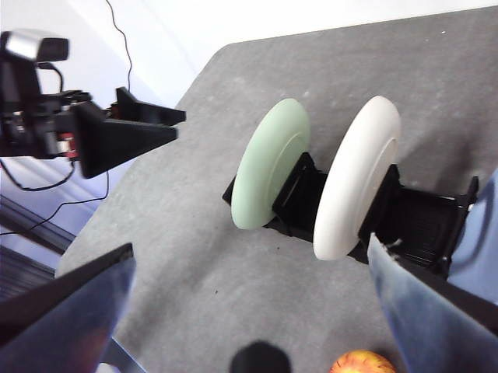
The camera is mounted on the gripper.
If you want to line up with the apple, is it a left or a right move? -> right
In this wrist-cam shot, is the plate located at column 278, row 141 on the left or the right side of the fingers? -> right
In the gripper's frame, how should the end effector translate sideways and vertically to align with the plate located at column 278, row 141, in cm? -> right: 3.1 cm and down: 3.5 cm
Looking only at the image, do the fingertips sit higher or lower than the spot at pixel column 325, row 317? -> higher
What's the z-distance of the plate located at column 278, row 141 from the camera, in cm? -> 43.8 cm
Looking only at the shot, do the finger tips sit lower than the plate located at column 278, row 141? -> yes
